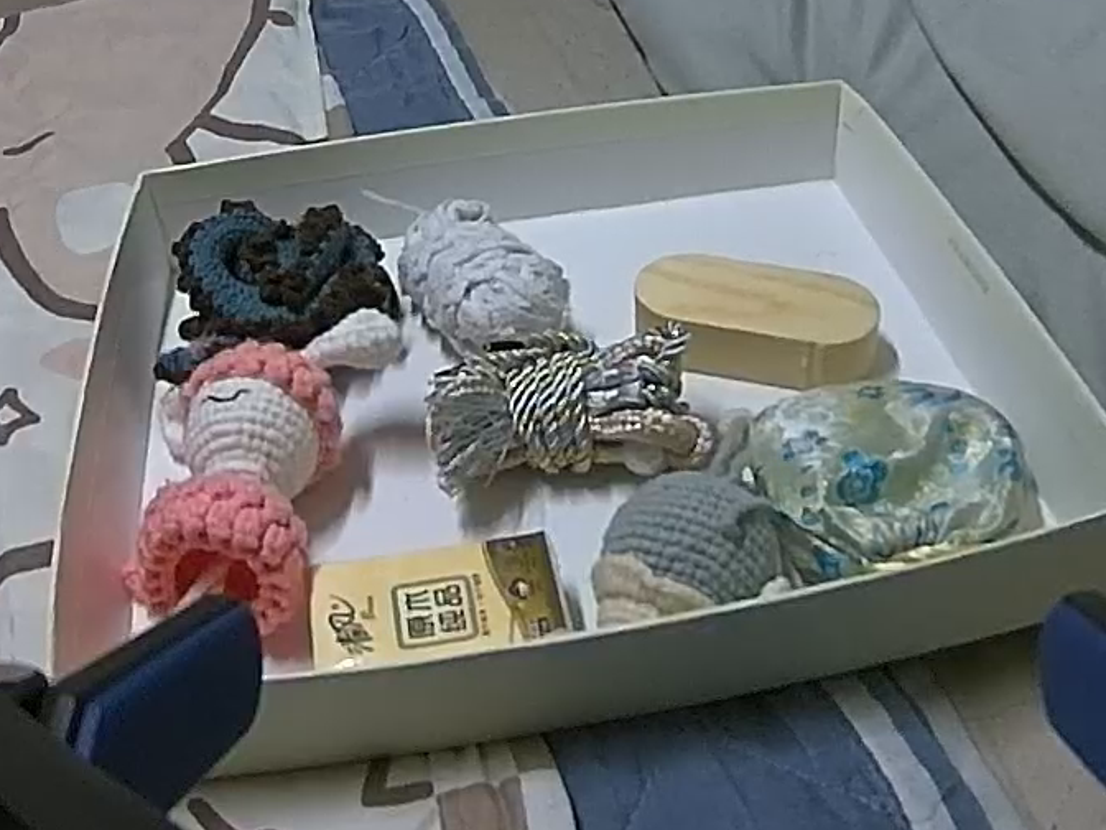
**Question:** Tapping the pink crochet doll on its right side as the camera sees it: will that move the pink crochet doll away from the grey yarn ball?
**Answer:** yes

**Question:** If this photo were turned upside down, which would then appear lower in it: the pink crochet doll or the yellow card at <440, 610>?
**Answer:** the pink crochet doll

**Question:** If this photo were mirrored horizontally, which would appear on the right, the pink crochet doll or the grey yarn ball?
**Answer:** the pink crochet doll

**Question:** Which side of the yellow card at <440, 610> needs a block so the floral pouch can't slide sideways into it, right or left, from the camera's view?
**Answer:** right

